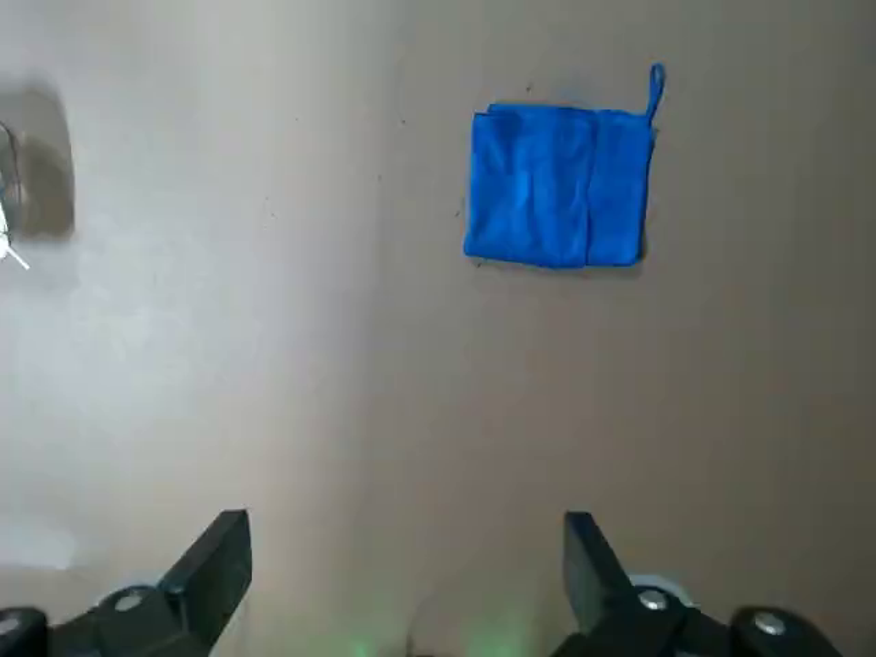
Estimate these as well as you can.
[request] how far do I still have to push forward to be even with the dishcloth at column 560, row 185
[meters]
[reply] The dishcloth at column 560, row 185: 0.370 meters.
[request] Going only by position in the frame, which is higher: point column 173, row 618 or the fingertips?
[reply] In the frame, the fingertips appear higher than point column 173, row 618.
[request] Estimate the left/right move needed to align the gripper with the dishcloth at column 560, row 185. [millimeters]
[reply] Close to 122 millimeters to the right.
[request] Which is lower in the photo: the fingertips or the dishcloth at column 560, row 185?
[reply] The fingertips are lower in the photo.
